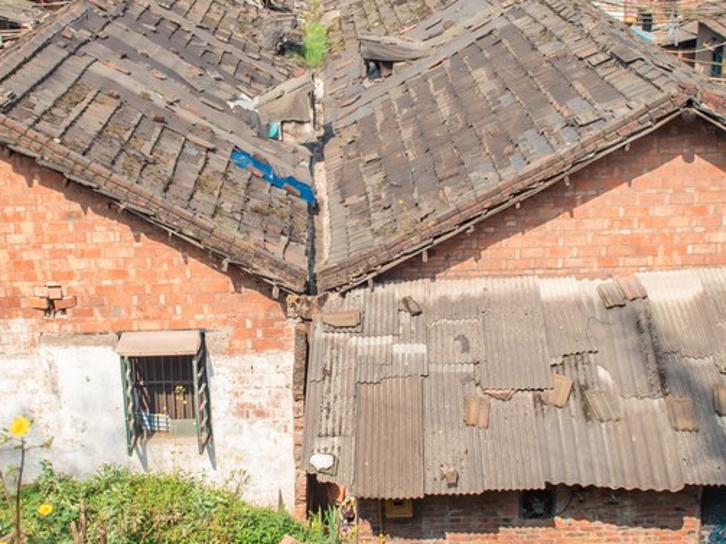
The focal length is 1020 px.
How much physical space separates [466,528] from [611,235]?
340 centimetres

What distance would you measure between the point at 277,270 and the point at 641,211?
387 cm

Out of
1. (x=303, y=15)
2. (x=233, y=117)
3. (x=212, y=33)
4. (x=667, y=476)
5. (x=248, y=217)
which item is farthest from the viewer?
(x=303, y=15)

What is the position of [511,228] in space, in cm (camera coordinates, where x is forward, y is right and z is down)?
(1087, 156, -47)

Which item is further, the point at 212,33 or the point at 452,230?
the point at 212,33

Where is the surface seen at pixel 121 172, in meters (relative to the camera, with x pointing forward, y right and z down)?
(10.59, -2.55, -1.05)

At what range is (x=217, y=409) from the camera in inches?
434

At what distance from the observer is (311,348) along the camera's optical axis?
10527 mm

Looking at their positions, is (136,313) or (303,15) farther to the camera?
(303,15)

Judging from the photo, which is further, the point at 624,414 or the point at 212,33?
the point at 212,33

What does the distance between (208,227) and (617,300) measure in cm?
428

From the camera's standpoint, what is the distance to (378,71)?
57.0ft

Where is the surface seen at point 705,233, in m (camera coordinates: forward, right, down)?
(10.94, 3.59, -0.42)

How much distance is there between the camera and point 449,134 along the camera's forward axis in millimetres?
12985

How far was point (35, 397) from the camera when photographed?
10959 mm

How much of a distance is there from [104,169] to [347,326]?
2.97 m

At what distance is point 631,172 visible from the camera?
35.2 feet

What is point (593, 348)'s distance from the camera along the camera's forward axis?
10343 millimetres

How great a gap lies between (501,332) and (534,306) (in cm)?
52

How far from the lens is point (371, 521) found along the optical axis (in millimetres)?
10319

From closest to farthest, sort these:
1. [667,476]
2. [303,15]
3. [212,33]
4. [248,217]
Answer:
1. [667,476]
2. [248,217]
3. [212,33]
4. [303,15]

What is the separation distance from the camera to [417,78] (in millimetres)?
15684

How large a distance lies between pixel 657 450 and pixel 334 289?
352cm
